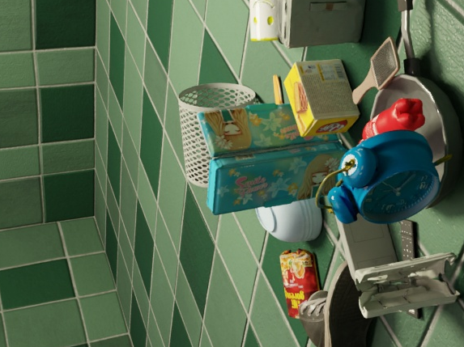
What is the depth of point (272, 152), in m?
1.13
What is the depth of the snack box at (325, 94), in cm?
116.2
